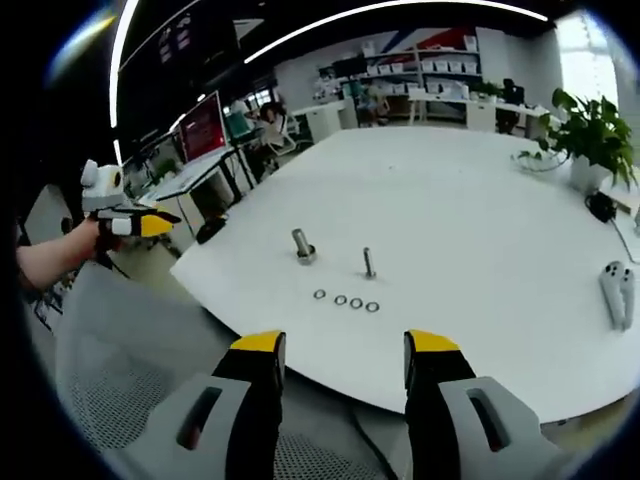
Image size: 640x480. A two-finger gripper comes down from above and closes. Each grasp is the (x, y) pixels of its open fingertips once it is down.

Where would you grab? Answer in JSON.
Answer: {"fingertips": [[290, 246], [314, 243]]}

